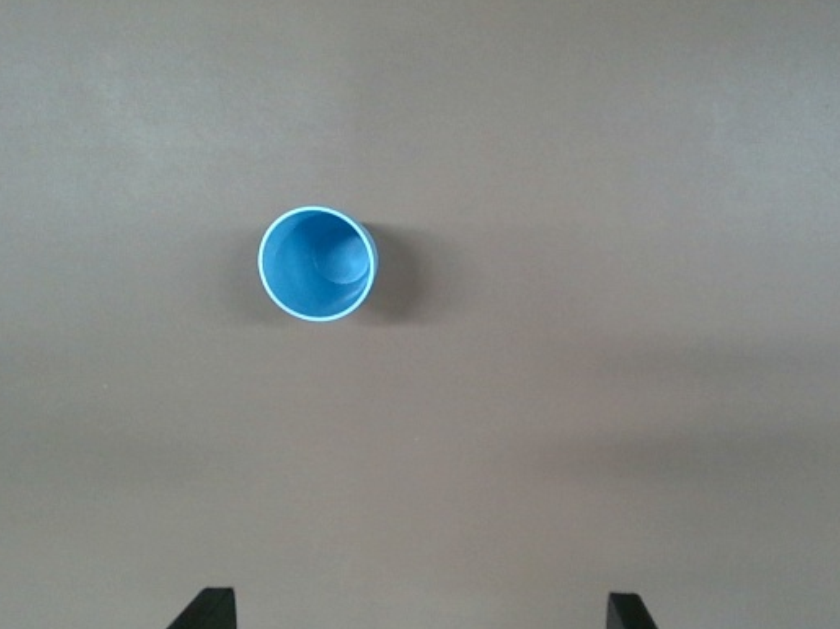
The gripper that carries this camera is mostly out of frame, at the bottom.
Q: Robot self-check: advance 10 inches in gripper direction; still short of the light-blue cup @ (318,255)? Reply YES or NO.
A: YES.
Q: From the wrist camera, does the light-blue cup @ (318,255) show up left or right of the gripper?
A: To reach the light-blue cup @ (318,255), the hand has to go left.
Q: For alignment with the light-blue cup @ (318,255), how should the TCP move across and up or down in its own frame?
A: In the tool frame, pointing the fingers straight at the light-blue cup @ (318,255) calls for a shift of 4.4 inches to the left and 4.6 inches up.
